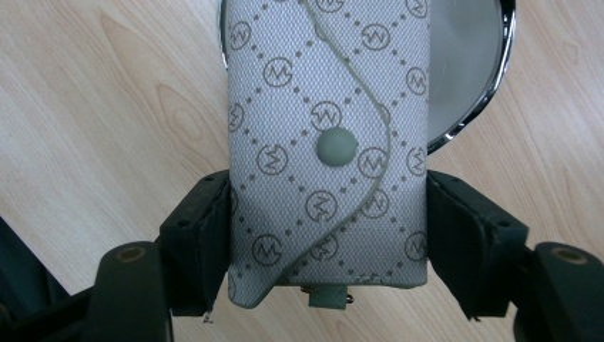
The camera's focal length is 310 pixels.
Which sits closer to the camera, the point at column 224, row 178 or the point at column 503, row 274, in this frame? The point at column 503, row 274
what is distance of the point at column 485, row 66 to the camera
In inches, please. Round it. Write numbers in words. Five inches
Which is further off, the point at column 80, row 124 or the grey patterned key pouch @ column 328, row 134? The point at column 80, row 124
